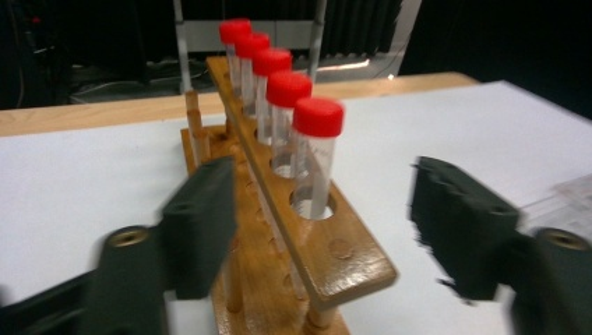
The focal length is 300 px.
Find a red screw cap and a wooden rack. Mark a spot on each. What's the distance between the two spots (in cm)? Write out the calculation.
Red screw cap: pixel (317, 122), depth ≈ 11.4 cm
Wooden rack: pixel (335, 254), depth ≈ 12.2 cm
Gap in the image plane ≈ 5.3 cm
Depth gap = 12.2 - 11.4 = 0.8 cm
Distance = √(gap in the image plane² + depth gap²) = √(5.3² + 0.8²) = 5.4 cm
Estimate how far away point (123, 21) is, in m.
1.326
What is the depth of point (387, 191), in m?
0.287
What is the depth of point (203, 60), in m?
2.013
